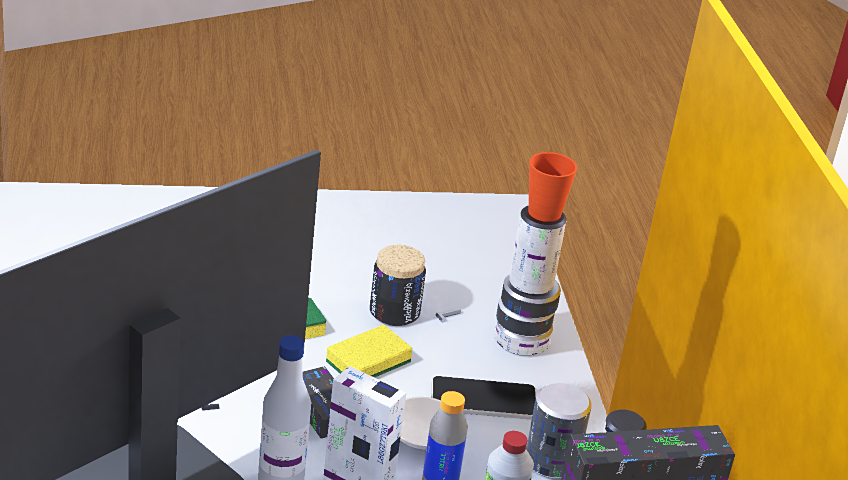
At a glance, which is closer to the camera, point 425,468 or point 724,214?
point 425,468

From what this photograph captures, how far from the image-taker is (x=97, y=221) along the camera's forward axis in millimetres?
2461

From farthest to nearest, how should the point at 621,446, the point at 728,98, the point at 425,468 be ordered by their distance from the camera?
the point at 728,98, the point at 425,468, the point at 621,446

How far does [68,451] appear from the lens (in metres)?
1.813

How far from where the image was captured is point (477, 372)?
224.1cm

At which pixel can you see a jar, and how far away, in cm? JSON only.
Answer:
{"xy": [398, 285], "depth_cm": 226.6}

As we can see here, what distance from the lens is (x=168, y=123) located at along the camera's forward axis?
438.8cm

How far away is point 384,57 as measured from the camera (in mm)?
4889

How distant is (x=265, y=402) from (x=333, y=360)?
30.4 cm

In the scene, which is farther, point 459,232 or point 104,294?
point 459,232

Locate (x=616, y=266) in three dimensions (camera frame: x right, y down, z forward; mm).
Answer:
(502, 69, 4023)

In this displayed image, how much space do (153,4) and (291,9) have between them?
48.8cm

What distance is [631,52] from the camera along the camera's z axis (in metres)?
5.122

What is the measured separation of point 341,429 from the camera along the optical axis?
1.939 metres

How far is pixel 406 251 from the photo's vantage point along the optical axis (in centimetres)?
230.0

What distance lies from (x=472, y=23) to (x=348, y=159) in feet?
3.445

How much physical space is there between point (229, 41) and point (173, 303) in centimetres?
313.2

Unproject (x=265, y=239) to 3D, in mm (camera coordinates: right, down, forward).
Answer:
(-195, -1, 1895)

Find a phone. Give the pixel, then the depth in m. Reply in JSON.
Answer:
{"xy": [489, 396], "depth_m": 2.185}
